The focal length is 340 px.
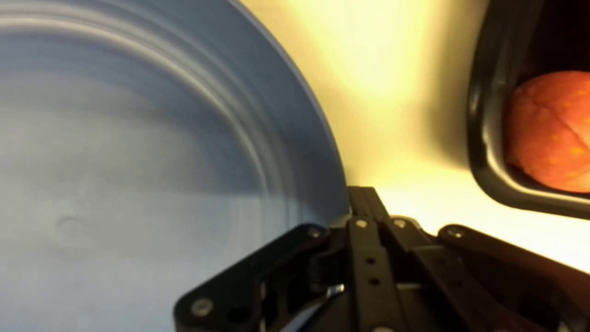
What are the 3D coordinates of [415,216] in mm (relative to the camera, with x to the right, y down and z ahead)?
(66, 27, 186)

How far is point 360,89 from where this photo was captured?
0.535 ft

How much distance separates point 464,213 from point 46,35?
222 mm

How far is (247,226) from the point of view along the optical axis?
18.6 centimetres

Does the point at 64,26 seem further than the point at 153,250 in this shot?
No

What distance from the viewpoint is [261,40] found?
0.149 metres

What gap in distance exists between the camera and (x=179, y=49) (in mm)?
151

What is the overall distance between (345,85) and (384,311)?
0.365 ft

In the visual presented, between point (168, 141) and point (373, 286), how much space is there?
0.125 m

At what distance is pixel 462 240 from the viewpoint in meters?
0.116

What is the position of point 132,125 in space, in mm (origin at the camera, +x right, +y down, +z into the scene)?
(-80, -20, 166)

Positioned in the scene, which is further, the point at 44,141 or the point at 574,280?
the point at 44,141

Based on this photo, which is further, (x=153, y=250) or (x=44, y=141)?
(x=153, y=250)

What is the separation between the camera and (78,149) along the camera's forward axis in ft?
0.549

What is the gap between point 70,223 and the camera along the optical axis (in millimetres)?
179

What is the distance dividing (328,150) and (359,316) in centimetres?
9.6

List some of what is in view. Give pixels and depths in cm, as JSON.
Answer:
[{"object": "red plush toy", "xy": [548, 131], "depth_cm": 13.2}, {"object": "black tray", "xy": [479, 147], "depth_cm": 14.5}, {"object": "blue plate", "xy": [138, 152], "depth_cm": 17.0}]

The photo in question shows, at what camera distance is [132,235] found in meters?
0.184
